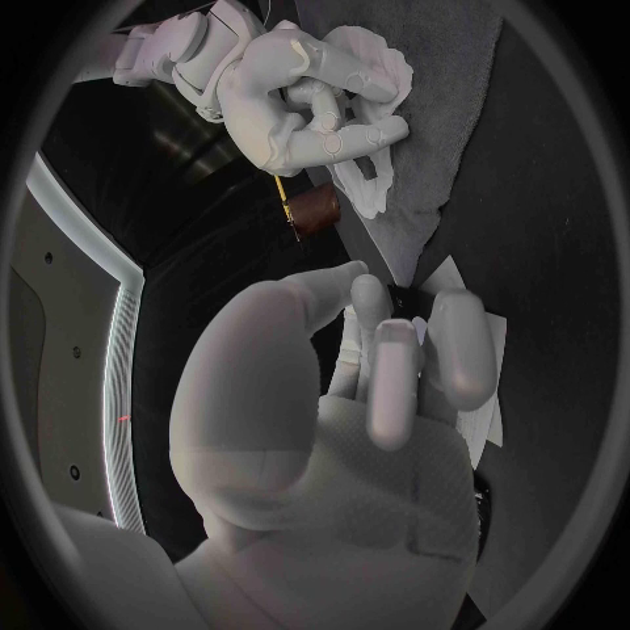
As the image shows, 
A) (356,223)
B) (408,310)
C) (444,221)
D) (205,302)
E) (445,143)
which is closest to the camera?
(445,143)

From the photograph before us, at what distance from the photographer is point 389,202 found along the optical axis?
17.3 centimetres

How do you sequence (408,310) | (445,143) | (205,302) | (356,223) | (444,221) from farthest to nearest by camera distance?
(205,302) > (356,223) > (408,310) > (444,221) > (445,143)

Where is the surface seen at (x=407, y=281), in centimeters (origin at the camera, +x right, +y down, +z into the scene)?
(11.2, -3.5, 20.1)

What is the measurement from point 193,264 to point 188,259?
0.07 metres

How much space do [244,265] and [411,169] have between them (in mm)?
917

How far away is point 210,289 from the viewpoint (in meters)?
0.89

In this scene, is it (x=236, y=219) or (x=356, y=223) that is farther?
(x=236, y=219)

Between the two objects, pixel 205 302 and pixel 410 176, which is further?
pixel 205 302

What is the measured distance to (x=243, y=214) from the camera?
95.7 cm

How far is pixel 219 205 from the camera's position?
0.98m

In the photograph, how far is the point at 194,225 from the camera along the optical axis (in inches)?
38.59

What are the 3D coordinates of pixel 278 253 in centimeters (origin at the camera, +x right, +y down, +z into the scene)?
(-19.0, -25.9, 88.0)

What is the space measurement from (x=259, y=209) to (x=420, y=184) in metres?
1.02

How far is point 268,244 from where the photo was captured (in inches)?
35.63

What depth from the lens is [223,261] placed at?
919mm

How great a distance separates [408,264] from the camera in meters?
0.18

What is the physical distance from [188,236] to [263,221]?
555 millimetres

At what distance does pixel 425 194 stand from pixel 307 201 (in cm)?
28.9

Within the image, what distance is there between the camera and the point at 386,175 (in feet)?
0.51

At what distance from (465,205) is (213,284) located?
1.05m

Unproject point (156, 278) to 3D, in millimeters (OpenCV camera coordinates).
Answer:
(-1117, -216, 950)
